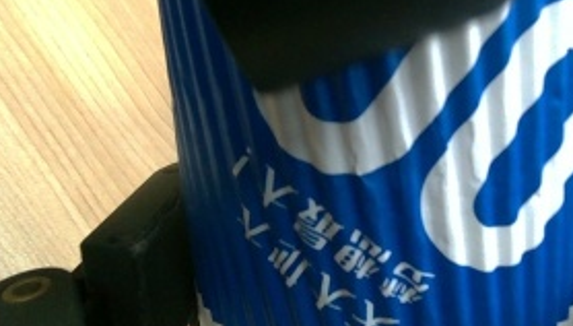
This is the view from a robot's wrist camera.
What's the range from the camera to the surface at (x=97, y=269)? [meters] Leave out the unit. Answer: 0.069
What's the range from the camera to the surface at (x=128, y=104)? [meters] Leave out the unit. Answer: 0.214
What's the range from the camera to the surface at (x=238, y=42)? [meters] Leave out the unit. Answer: 0.050
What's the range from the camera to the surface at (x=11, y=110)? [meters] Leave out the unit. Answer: 0.172
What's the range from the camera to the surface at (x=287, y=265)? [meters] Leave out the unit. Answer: 0.057
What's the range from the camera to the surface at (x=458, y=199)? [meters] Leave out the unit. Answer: 0.051
